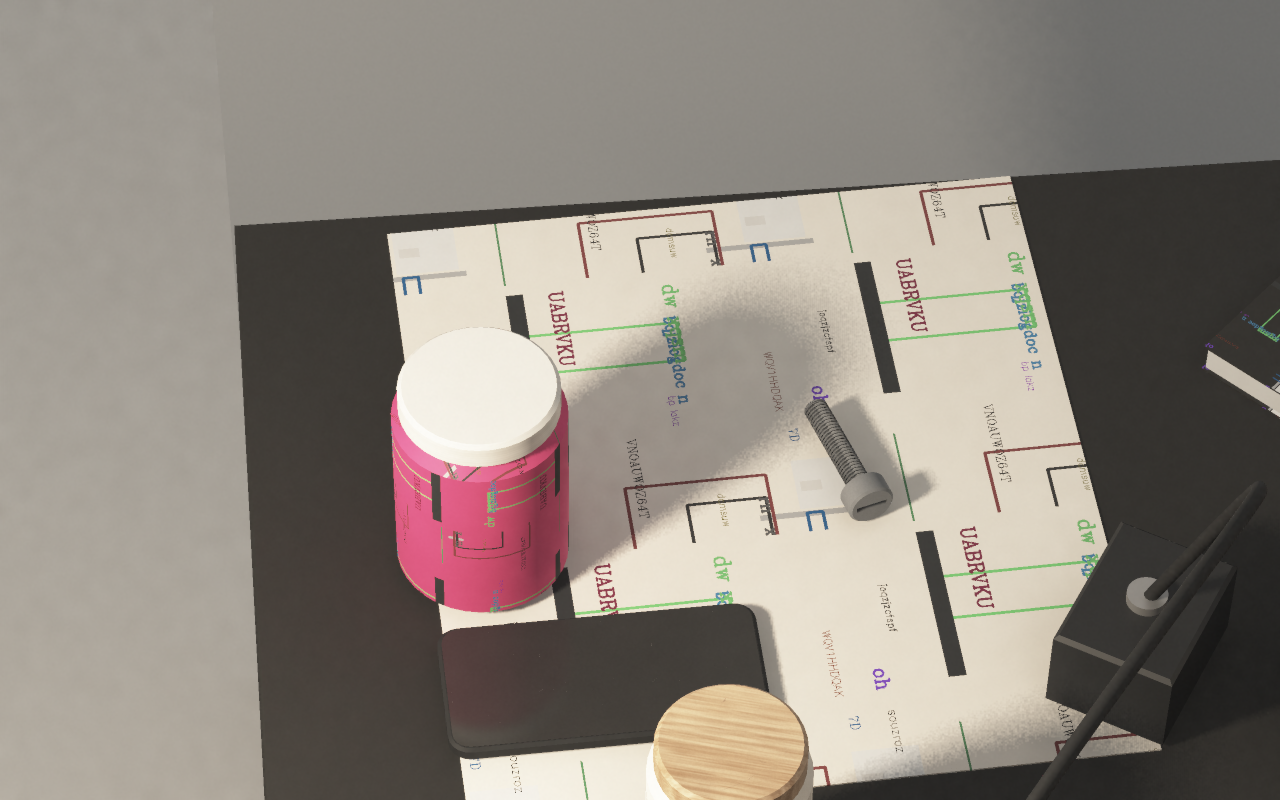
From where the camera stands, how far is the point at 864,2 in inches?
106.75

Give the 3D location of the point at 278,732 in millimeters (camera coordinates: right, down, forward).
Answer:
(-165, 152, 2072)

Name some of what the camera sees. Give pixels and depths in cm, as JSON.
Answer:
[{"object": "jar", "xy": [481, 469], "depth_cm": 203.9}, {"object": "bolt", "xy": [860, 484], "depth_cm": 214.2}]

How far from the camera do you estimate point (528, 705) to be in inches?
81.59

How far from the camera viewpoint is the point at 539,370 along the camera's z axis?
80.98 inches

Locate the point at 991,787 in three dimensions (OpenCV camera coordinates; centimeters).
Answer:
(15.9, 17.5, 205.6)

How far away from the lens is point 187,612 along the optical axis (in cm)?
321.5

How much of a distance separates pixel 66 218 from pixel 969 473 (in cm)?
142.8

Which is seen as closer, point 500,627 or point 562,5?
point 500,627

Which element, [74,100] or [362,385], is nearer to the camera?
[362,385]

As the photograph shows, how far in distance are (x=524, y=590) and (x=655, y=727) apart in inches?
3.75

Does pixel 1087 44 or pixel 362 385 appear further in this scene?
pixel 1087 44

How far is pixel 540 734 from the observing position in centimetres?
206.2

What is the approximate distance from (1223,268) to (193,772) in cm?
109.2

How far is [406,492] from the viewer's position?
2072 millimetres

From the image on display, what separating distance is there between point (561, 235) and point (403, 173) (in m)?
0.522

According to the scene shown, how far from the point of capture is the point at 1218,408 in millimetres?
2207

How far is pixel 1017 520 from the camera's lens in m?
2.158
